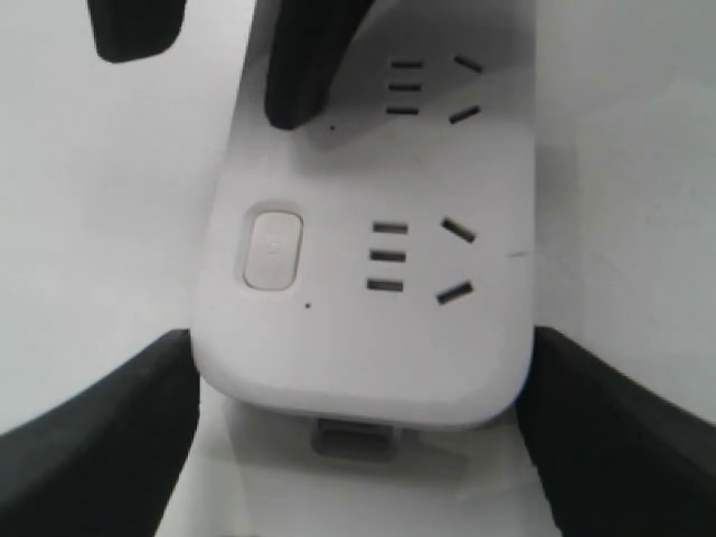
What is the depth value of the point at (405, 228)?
0.116 m
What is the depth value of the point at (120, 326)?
0.147 m
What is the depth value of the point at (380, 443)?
0.128 m
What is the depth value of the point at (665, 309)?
0.136 m
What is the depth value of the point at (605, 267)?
0.141 m
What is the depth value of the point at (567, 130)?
0.155 m
